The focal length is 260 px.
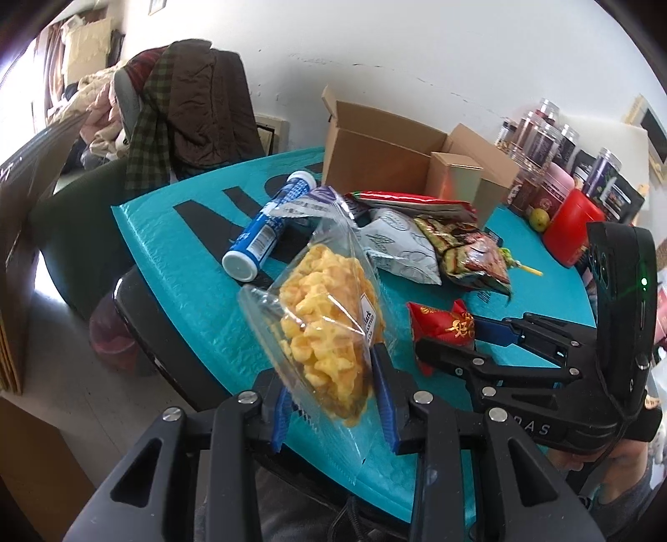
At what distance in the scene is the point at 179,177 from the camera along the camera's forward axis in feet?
2.028

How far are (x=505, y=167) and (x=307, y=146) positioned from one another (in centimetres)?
74.8

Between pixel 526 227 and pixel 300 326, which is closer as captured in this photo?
pixel 300 326

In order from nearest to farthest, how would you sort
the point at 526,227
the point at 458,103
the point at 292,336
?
the point at 292,336 → the point at 526,227 → the point at 458,103

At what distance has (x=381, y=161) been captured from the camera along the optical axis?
0.814 feet

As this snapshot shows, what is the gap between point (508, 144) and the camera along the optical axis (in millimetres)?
462

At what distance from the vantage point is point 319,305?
0.099 m

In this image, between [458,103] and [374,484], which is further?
[458,103]

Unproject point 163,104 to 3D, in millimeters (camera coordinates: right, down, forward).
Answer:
(-432, -455, 425)

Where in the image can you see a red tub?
[573, 232]

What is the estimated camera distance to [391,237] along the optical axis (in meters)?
0.201

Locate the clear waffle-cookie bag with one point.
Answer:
(325, 317)

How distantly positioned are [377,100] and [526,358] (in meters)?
0.758

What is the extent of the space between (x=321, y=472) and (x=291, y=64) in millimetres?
1039

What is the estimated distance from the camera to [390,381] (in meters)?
0.086

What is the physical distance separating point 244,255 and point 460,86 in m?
0.715

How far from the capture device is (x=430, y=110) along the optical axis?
0.562m

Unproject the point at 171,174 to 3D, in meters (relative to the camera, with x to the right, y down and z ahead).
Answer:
(-0.466, -0.313, 0.589)

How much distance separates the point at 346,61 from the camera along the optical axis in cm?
57.6
